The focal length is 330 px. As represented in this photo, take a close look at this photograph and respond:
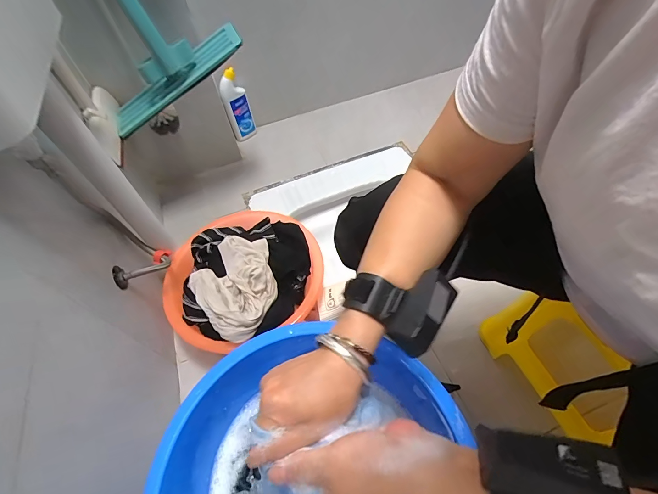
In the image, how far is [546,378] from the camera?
1.985 ft

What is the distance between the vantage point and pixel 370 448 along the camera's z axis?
22.1cm

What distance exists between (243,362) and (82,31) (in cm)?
73.6

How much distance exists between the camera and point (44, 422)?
0.58 meters

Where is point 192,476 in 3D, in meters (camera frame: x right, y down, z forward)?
(-0.200, 0.337, 0.491)

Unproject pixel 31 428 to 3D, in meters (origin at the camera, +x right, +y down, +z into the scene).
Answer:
(-0.507, 0.310, 0.570)

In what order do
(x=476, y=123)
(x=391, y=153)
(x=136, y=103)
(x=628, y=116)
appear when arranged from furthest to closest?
(x=391, y=153) > (x=136, y=103) > (x=476, y=123) > (x=628, y=116)

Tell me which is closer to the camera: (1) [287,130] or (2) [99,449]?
(2) [99,449]

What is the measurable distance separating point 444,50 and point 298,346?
127.1 cm

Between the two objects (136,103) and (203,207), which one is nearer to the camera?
(136,103)

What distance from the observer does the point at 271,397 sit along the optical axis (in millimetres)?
255

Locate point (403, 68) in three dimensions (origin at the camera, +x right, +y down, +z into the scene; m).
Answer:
(0.270, -0.651, 1.218)

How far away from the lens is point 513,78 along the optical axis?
22.1 centimetres

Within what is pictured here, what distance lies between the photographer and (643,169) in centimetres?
17.7

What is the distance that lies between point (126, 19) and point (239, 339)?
2.139ft

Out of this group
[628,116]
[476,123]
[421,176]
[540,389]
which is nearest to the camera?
[628,116]

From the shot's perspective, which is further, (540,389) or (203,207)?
(203,207)

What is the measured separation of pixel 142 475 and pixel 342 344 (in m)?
0.62

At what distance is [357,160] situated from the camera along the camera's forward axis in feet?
3.56

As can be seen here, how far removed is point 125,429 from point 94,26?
79.6 cm

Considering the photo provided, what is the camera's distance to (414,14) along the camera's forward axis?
1064mm

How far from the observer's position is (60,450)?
0.59 meters

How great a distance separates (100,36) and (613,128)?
88.4cm
